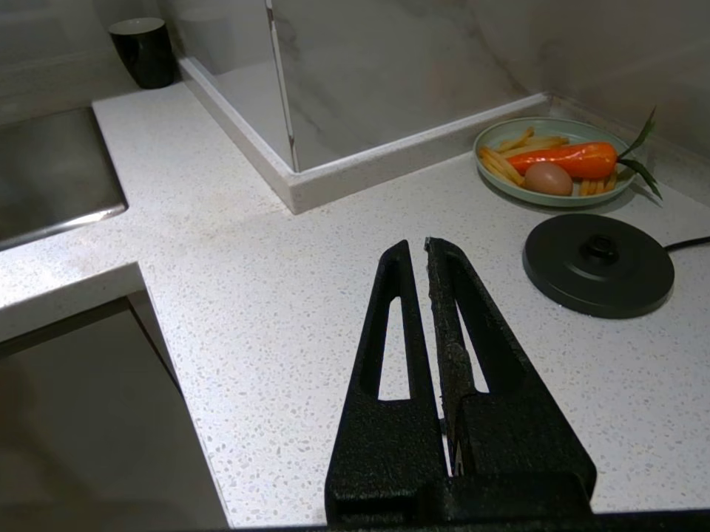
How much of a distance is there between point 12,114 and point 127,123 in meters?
0.225

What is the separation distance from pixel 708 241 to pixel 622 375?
22.4 centimetres

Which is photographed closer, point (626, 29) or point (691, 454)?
point (691, 454)

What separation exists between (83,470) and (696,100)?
35.58 inches

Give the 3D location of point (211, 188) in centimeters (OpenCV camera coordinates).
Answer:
(-17.9, -9.7, 61.4)

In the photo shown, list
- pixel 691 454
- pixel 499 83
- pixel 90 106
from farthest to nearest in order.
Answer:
pixel 90 106
pixel 499 83
pixel 691 454

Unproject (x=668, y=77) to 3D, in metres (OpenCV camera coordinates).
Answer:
(0.361, -0.218, 0.526)

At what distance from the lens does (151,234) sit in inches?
21.63

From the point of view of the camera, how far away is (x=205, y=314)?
17.85 inches

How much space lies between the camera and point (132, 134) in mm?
742

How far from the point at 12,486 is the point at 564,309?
2.276 ft

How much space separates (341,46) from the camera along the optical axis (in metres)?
0.488

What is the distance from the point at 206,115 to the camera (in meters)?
0.777

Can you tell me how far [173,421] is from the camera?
70.8 cm

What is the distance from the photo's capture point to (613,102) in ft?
1.970

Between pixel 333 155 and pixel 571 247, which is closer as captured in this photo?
pixel 571 247

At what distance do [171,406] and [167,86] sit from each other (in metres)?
0.556

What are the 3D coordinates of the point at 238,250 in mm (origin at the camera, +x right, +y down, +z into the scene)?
(-124, -16, 519)

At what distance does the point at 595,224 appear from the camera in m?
0.491

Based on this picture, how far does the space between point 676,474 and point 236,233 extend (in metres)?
0.457

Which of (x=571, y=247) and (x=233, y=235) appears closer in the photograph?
(x=571, y=247)

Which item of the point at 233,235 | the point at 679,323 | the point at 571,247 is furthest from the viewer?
the point at 233,235

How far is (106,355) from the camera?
0.577 meters
